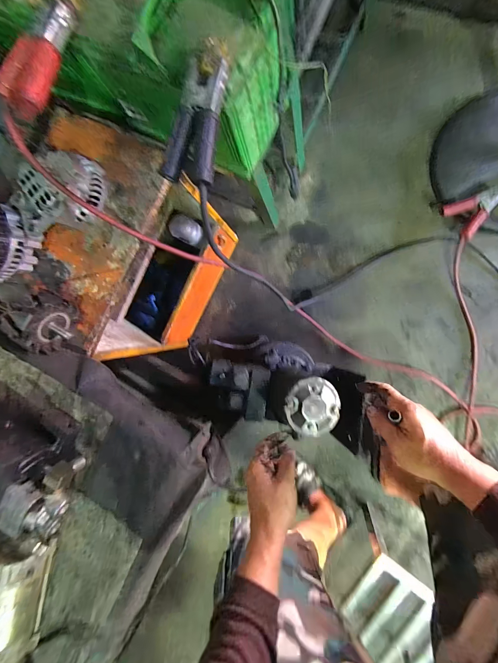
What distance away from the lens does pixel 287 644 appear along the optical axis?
1.380 feet

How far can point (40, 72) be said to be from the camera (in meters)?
0.394

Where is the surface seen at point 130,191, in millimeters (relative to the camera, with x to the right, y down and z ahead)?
(-223, -268, 550)

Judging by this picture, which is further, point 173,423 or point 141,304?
point 141,304

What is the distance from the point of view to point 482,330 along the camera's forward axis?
2.739ft

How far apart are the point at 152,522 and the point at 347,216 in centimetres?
91.1

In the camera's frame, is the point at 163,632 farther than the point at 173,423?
Yes

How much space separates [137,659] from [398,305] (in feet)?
4.952

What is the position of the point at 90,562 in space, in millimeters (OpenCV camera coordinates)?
(-253, 370, 493)

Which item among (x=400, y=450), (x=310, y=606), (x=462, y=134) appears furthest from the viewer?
(x=462, y=134)

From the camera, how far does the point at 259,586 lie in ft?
1.153

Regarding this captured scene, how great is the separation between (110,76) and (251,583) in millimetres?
767

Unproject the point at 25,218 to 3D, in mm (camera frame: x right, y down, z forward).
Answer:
(-396, -203, 526)

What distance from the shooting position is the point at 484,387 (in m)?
0.825

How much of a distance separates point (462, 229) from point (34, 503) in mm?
1107

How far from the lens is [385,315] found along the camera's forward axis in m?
0.880

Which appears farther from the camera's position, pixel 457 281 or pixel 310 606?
pixel 457 281

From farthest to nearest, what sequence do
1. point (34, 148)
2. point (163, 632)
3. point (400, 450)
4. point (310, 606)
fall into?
1. point (163, 632)
2. point (34, 148)
3. point (310, 606)
4. point (400, 450)

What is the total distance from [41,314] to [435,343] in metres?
0.971

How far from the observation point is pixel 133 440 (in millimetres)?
470

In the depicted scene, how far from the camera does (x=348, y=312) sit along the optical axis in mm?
907

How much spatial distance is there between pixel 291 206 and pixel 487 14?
78.5cm

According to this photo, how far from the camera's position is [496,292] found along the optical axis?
820 millimetres
